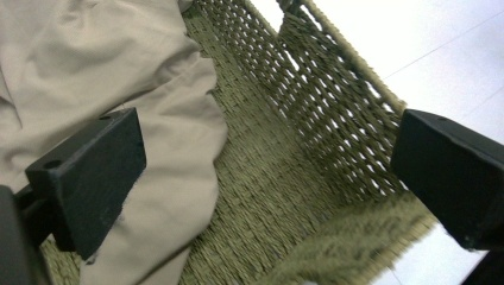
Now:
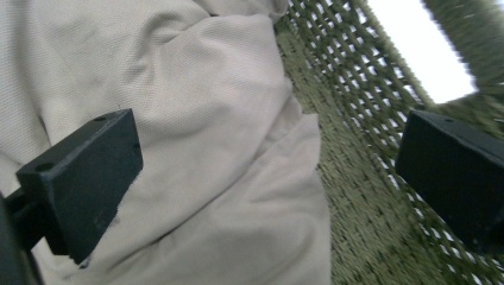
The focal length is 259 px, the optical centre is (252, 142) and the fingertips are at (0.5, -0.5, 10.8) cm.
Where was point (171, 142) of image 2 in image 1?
[94, 65]
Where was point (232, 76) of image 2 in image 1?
[139, 23]
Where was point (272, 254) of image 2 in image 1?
[178, 146]
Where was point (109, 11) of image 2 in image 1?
out of view
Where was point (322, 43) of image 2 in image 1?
[221, 18]
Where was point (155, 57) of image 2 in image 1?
[85, 15]
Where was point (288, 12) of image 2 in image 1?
[198, 1]
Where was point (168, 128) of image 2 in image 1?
[90, 54]
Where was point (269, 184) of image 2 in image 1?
[173, 102]
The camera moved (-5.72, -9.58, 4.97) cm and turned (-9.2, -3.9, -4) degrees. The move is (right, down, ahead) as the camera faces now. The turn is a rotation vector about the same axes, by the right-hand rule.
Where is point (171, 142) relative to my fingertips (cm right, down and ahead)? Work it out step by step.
Match in image 1: (94, 65)
Lens distortion: small
With the camera's turn undone = (94, 65) rotated by (9.2, 3.9, 4) degrees = (115, 10)
Disparity in y = 10 − 142 = -132 px
Pixels from centre = 10 − 142 = -132 px
Depth = (focal length × move down − pixels from centre × move ahead) ÷ disparity = (259 × (-9.58) − (-132) × 4.97) ÷ (-132) = (-2481.22 − (-656.04)) ÷ (-132) = -1825.18 ÷ (-132) = 13.8 cm
Right of the camera = (x − centre x) × depth ÷ focal length = (171 − 252) × 13.8 ÷ 259 = -4.3 cm
Down from the camera = (y − centre y) × depth ÷ focal length = (142 − 142) × 13.8 ÷ 259 = 0.0 cm
Offset = (right, down, depth) − fingertips = (-4.3, 0.0, 13.8) − (0.5, -0.5, 10.8) = (-4.8, 0.5, 3.0) cm
Between the fingers? no
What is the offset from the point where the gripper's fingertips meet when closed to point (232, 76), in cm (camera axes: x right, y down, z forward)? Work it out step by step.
Match in image 1: (139, 23)
Lens distortion: small
With the camera's turn undone = (139, 23) rotated by (9.2, 3.9, 4) degrees = (160, -35)
Disparity in y = -35 − 76 = -111 px
Pixels from centre = -35 − 142 = -177 px
Depth = (focal length × move down − pixels from centre × move ahead) ÷ disparity = (259 × (-9.58) − (-177) × 4.97) ÷ (-111) = (-2481.22 − (-879.69)) ÷ (-111) = -1601.53 ÷ (-111) = 14.4 cm
Right of the camera = (x − centre x) × depth ÷ focal length = (232 − 252) × 14.4 ÷ 259 = -1.1 cm
Down from the camera = (y − centre y) × depth ÷ focal length = (76 − 142) × 14.4 ÷ 259 = -3.7 cm
Offset = (right, down, depth) − fingertips = (-1.1, -3.7, 14.4) − (0.5, -0.5, 10.8) = (-1.6, -3.2, 3.6) cm
Between the fingers? no
